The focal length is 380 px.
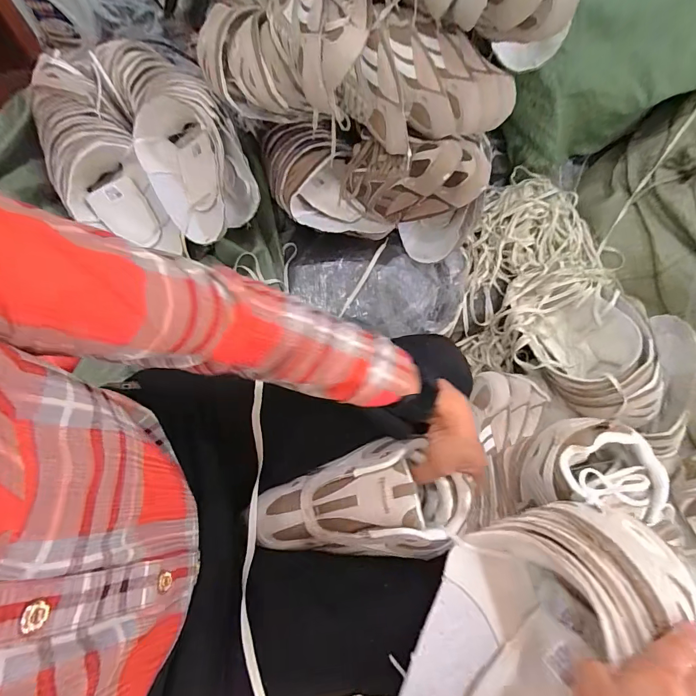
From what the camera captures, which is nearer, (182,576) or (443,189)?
(182,576)

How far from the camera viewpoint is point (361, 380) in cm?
33.2

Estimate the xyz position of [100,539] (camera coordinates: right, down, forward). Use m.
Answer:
(-0.128, 0.099, 0.198)

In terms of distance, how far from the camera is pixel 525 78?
2.405 feet

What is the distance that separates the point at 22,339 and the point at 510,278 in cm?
80.8

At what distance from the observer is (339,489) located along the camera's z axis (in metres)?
0.40

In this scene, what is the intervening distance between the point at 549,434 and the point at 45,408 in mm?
483

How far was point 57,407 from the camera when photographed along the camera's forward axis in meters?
0.19

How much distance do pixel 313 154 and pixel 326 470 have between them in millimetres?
596

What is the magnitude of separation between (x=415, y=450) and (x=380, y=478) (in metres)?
0.06

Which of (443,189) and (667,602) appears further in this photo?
(443,189)

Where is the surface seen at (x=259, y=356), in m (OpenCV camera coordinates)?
(-0.069, 0.006, 0.297)

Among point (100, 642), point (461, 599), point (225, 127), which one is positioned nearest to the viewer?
point (100, 642)

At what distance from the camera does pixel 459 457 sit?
0.38m

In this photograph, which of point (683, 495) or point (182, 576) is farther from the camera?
point (683, 495)

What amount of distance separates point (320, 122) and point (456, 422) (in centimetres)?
63.3

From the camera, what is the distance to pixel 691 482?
713 millimetres

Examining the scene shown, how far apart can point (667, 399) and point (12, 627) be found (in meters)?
0.90

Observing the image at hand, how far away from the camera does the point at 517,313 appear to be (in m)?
0.76

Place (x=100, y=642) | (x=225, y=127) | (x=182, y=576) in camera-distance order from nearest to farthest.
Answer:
1. (x=100, y=642)
2. (x=182, y=576)
3. (x=225, y=127)

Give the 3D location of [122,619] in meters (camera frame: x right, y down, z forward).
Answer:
(-0.124, 0.149, 0.210)

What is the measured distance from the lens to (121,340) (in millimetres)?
212

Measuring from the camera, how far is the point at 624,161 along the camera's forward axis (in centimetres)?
89.0
